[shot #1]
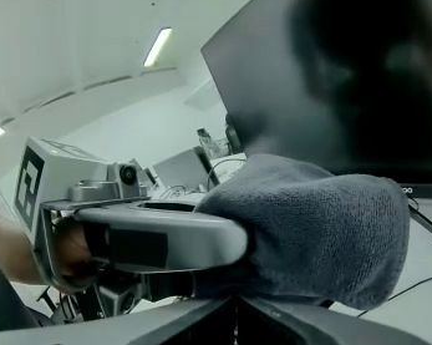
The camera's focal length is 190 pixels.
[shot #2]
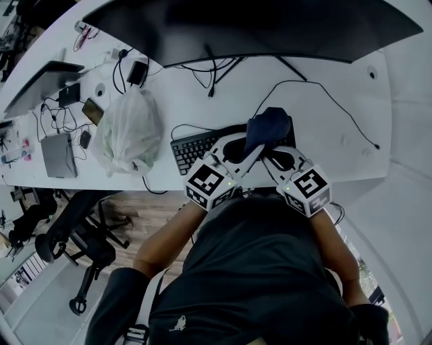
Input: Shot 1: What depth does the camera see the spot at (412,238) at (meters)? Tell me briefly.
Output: Somewhere near 0.210 m.
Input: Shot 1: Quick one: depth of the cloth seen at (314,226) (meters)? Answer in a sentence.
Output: That's 0.085 m.
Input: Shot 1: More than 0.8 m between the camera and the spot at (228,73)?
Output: Nope.
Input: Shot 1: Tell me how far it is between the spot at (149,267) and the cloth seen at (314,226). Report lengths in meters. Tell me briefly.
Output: Just about 0.099 m.
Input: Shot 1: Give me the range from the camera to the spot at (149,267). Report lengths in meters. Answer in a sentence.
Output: Its depth is about 0.104 m.
